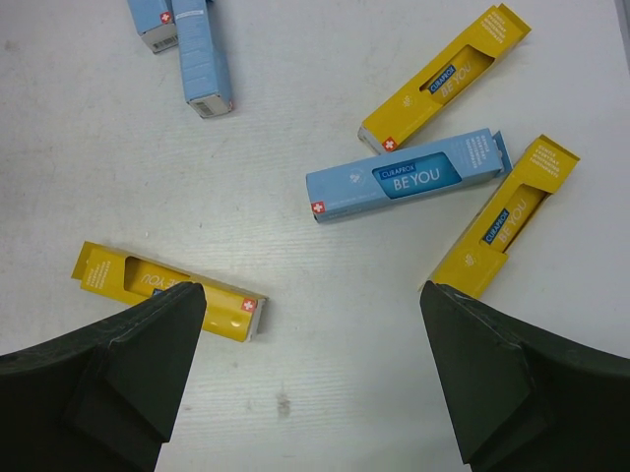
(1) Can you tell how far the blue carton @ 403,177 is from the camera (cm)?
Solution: approximately 32.6 cm
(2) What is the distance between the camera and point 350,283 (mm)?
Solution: approximately 342 mm
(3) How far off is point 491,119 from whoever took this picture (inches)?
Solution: approximately 13.8 in
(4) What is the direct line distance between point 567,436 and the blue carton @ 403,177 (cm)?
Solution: approximately 27.5 cm
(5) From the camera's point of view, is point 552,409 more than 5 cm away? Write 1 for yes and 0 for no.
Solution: 1
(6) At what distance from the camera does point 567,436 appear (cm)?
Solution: approximately 6.5 cm
